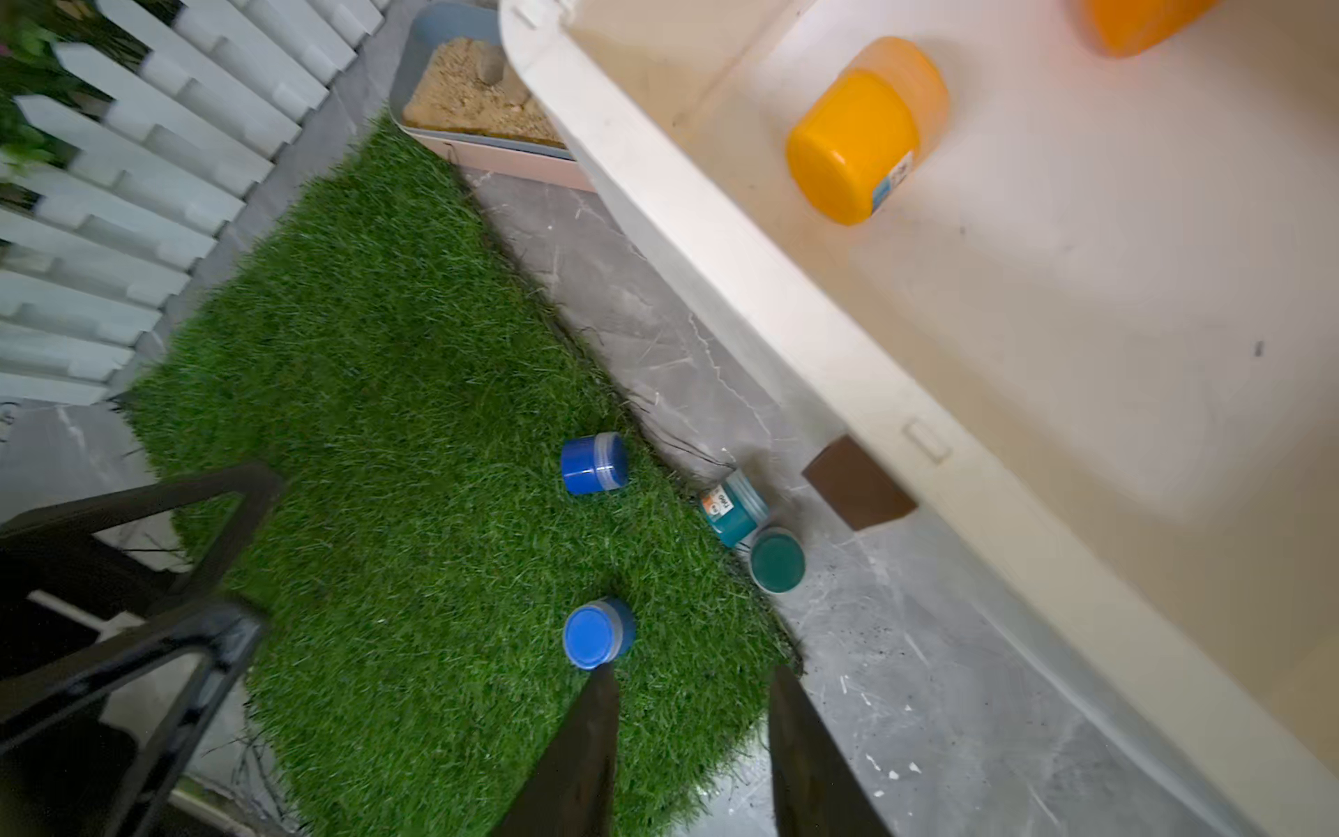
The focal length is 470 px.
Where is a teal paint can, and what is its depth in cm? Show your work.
Pixel: (732, 503)
Opposite edges: (710, 525), (756, 492)
Apparent span = √((756 − 710)² + (525 − 492)²) = 57 px
Actual span ≈ 3.4 cm
Depth = focal length × actual span ÷ apparent span = 470 × 3.4 ÷ 57 = 28.0 cm
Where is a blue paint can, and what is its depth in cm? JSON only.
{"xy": [602, 626], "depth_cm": 27.7}
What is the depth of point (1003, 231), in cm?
15.2
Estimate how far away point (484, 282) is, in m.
0.343
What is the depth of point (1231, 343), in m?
0.137
